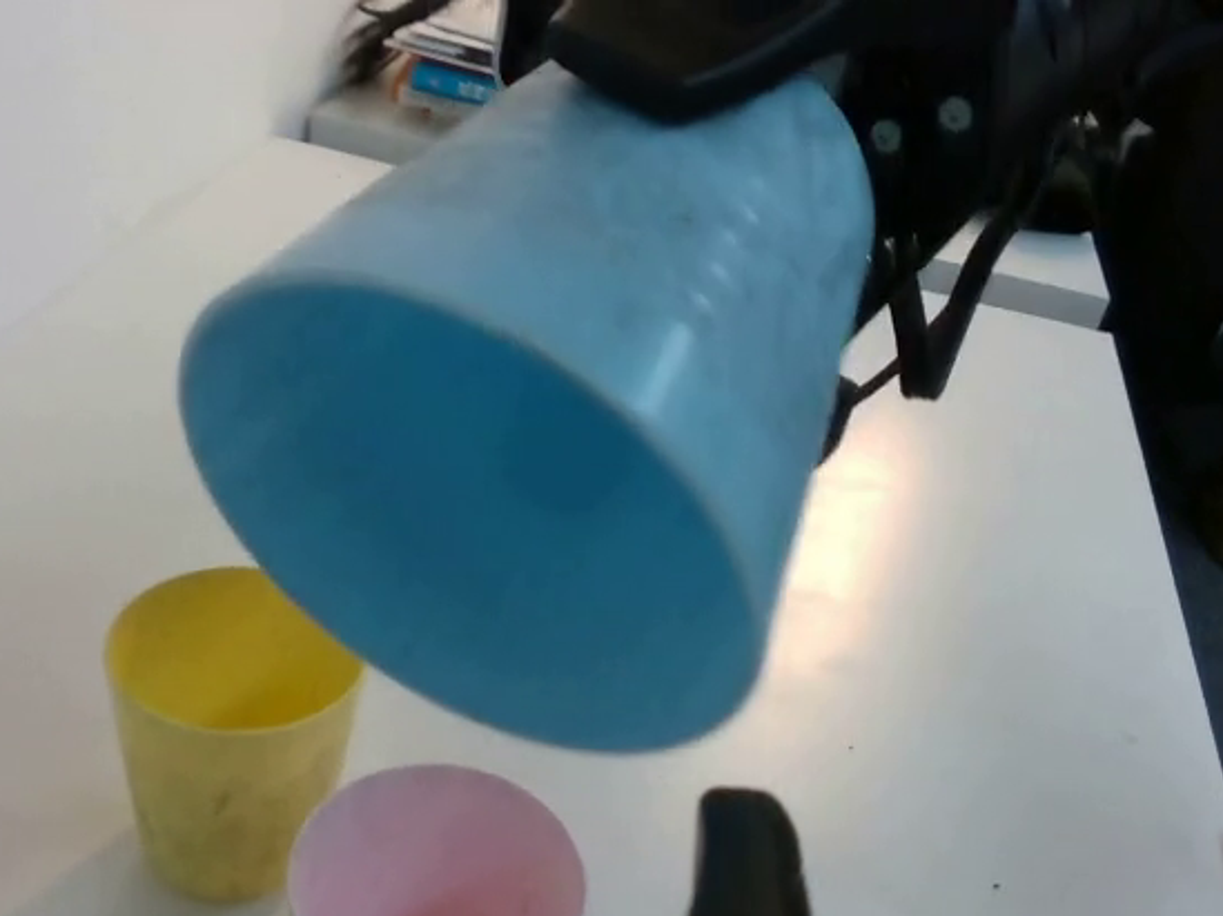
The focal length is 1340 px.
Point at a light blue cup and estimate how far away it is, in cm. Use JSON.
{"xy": [506, 422], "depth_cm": 24.4}
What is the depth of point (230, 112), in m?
1.004
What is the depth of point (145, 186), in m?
0.906
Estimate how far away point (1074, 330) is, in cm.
102.5
